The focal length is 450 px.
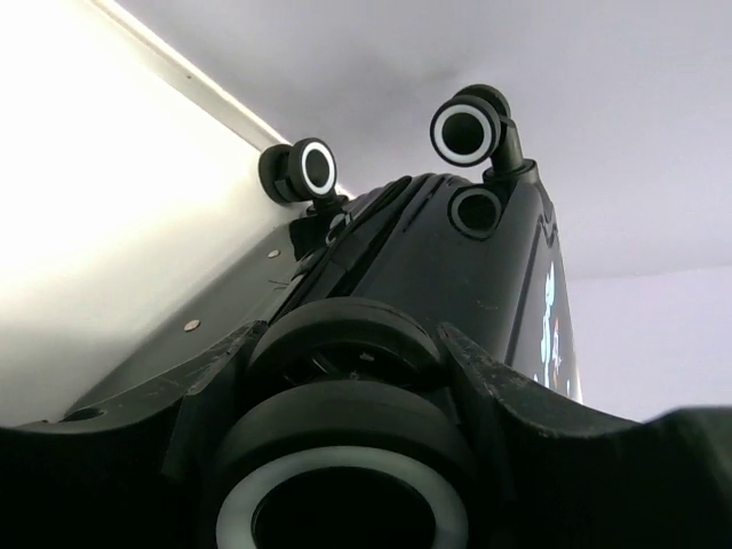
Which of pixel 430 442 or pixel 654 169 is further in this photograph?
pixel 654 169

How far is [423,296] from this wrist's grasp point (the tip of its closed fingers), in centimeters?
8.4

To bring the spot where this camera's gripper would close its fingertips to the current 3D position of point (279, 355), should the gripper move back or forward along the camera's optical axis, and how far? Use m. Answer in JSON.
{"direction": "back", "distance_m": 0.039}

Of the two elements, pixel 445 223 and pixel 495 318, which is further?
pixel 445 223

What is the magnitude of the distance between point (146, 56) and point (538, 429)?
0.351 metres

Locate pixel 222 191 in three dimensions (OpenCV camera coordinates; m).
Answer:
(-0.119, -0.072, 0.361)

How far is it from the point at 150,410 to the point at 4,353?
0.196 metres

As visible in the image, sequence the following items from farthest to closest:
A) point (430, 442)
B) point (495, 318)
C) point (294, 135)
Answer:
point (294, 135) > point (495, 318) > point (430, 442)

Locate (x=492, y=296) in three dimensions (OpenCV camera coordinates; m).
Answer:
(0.063, 0.008, 0.229)

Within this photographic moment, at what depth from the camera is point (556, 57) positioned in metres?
0.318

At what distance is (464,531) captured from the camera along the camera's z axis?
8.2cm

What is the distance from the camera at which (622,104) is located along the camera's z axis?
14.44 inches

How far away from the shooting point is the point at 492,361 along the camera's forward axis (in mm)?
106

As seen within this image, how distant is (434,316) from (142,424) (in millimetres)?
161

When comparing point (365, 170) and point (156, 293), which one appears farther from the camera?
point (365, 170)

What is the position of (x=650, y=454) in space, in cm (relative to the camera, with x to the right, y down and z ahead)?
(2.5, 1.5, 3.9)

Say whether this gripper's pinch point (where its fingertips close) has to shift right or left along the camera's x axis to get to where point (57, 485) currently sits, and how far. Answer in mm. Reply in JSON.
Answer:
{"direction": "left", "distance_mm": 30}

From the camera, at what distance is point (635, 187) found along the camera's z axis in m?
0.502

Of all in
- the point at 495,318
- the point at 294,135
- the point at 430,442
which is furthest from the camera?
the point at 294,135

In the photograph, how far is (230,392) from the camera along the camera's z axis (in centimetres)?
10.3

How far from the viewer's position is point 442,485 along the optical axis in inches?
3.06

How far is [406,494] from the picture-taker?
7.9cm

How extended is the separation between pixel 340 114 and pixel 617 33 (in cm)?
21.4

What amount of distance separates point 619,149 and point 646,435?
469mm

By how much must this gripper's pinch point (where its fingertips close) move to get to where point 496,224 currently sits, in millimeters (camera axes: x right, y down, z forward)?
(88, -52, 139)

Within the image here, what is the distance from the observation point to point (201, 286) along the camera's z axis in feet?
1.076

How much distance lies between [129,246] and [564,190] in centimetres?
45.1
